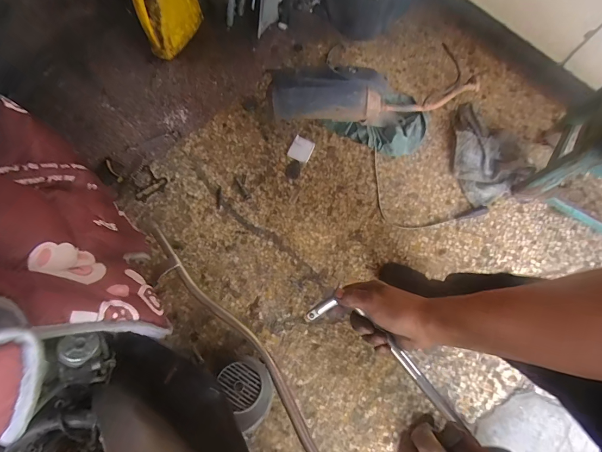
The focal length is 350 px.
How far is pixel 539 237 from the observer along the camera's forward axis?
40.03 inches

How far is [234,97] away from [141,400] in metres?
0.94

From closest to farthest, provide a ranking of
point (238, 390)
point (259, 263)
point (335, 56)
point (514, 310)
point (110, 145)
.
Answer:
point (514, 310) → point (238, 390) → point (259, 263) → point (110, 145) → point (335, 56)

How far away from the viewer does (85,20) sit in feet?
3.96

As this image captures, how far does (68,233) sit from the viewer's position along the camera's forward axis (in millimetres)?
543

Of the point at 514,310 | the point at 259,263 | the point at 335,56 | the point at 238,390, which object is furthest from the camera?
the point at 335,56

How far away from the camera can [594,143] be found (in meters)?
0.79

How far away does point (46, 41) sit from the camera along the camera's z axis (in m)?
1.19

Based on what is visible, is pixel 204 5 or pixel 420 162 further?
pixel 204 5

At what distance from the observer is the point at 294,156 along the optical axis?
1.12 m

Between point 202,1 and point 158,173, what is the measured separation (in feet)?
2.25

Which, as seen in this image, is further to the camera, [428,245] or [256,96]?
[256,96]

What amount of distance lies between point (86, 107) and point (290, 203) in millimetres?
776

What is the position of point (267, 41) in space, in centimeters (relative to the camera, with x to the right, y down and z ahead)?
(-11.6, -64.0, 120.6)

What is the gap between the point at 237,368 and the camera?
2.878ft

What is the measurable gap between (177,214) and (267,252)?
29.9cm

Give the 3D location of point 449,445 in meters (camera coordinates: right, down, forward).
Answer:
(0.126, 0.185, 0.294)

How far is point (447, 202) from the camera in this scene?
3.471 ft

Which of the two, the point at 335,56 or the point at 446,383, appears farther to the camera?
the point at 335,56

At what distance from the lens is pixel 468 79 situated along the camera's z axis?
1.17 meters

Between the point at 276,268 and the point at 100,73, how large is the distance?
2.982 ft

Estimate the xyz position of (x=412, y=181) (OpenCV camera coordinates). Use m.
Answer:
(0.344, -0.137, 1.075)

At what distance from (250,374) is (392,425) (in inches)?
15.25
